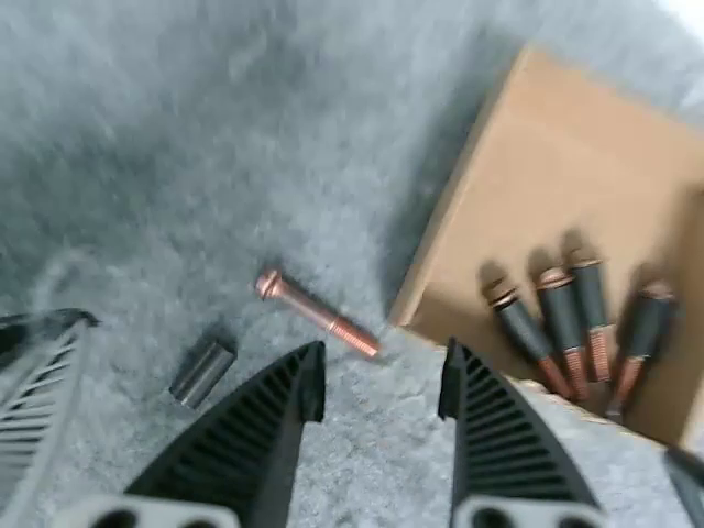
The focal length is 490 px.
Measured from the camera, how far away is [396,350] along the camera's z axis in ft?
0.905

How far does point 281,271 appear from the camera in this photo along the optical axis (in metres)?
0.275

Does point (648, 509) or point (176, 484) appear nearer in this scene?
point (176, 484)

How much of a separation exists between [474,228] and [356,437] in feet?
0.439

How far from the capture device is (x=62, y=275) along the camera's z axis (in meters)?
0.266

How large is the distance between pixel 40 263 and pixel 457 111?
9.70 inches

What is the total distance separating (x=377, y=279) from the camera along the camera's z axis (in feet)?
0.917

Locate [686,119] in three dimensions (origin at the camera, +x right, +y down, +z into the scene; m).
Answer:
(0.199, -0.090, 0.307)

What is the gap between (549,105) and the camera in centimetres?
28.0

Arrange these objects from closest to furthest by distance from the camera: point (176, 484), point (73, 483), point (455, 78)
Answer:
point (176, 484) < point (73, 483) < point (455, 78)

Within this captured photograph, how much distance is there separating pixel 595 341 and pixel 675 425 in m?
0.054

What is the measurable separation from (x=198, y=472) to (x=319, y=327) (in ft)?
0.630

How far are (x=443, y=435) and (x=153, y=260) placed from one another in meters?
0.185

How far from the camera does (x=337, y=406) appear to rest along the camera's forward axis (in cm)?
26.9

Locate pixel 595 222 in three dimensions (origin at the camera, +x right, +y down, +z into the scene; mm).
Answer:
(135, -25, 293)

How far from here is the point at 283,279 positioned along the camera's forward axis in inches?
10.41

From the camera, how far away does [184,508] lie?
74 mm

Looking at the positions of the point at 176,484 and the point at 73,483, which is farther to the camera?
the point at 73,483

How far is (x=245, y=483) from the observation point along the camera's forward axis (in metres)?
0.082

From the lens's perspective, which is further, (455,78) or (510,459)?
(455,78)

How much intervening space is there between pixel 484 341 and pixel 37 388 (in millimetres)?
210

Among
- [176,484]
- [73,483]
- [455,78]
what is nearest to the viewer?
[176,484]

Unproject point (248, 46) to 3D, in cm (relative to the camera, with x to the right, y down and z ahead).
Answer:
(-6.7, -12.5, 28.6)
